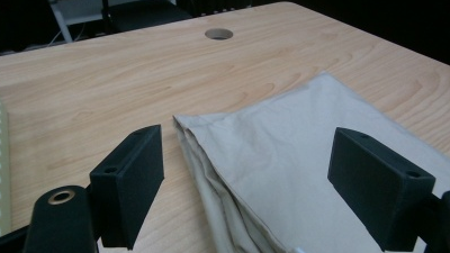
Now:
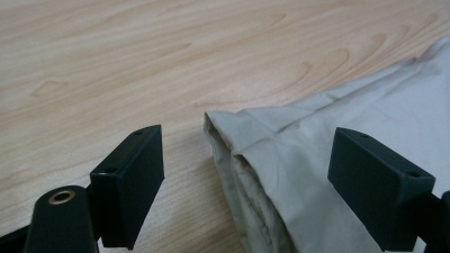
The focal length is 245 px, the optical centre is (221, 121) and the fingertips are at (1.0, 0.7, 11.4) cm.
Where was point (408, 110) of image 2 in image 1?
[286, 107]
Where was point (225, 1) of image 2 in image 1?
[194, 60]
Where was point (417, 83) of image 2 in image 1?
[293, 93]
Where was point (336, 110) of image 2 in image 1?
[245, 109]
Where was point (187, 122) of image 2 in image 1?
[166, 128]
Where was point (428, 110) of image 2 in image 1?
[298, 107]
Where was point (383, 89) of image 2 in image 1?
[273, 98]
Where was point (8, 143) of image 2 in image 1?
[60, 144]
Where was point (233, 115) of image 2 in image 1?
[189, 116]
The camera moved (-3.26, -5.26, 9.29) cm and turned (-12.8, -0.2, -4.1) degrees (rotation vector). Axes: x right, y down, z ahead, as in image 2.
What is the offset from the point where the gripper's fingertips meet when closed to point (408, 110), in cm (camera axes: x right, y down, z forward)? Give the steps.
Same point in image 1: (286, 107)
Lens distortion: small
Without the rotation = (286, 107) rotated by (12.8, 0.2, 4.1) degrees = (292, 55)
Disparity in x = 292 - 408 = -116 px
Pixels from centre = 292 - 221 = 71 px
Depth = (focal length * move right - pixels from centre * move ahead) / disparity = (245 * (-3.26) - 71 * 9.29) / (-116) = (-798.7 - 659.59) / (-116) = -1458.29 / (-116) = 12.6 cm
Right of the camera = (x - centre x) * depth / focal length = (408 - 221) * 12.6 / 245 = 9.6 cm
Down from the camera = (y - centre y) * depth / focal length = (110 - 121) * 12.6 / 245 = -0.6 cm
Offset = (right, down, depth) - fingertips = (9.6, -0.6, 12.6) - (1.0, 0.7, 11.4) = (8.6, -1.3, 1.2) cm
If I closed now, would that point be between the fingertips? no
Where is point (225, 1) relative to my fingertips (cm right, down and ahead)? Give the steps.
Same point in image 1: (194, 60)
Lens distortion: small
Without the rotation = (194, 60) rotated by (12.8, 0.2, 4.1) degrees = (199, -5)
Disparity in x = 199 - 225 = -26 px
Pixels from centre = 199 - 221 = -22 px
Depth = (focal length * move right - pixels from centre * move ahead) / disparity = (245 * (-3.26) - (-22) * 9.29) / (-26) = (-798.7 - (-204.38)) / (-26) = -594.32 / (-26) = 22.9 cm
Right of the camera = (x - centre x) * depth / focal length = (225 - 221) * 22.9 / 245 = 0.4 cm
Down from the camera = (y - centre y) * depth / focal length = (1 - 121) * 22.9 / 245 = -11.2 cm
Offset = (right, down, depth) - fingertips = (0.4, -11.2, 22.9) - (1.0, 0.7, 11.4) = (-0.6, -11.9, 11.5) cm
If I closed now, would that point be between the fingertips? no
